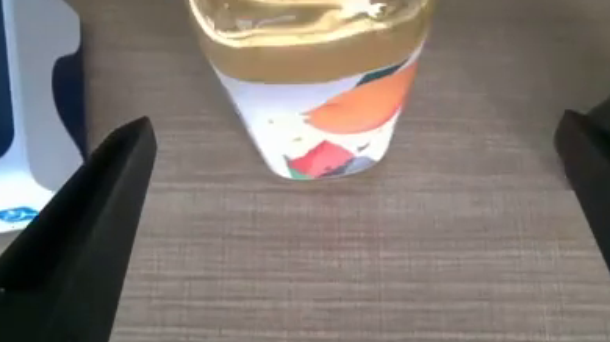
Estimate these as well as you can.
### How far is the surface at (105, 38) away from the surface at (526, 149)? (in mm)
224 mm

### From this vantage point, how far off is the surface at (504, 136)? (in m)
0.244 m

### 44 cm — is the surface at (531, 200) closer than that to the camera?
yes

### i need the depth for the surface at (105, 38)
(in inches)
10.7 in

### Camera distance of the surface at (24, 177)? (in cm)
19.3 cm

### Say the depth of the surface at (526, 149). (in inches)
9.5 in

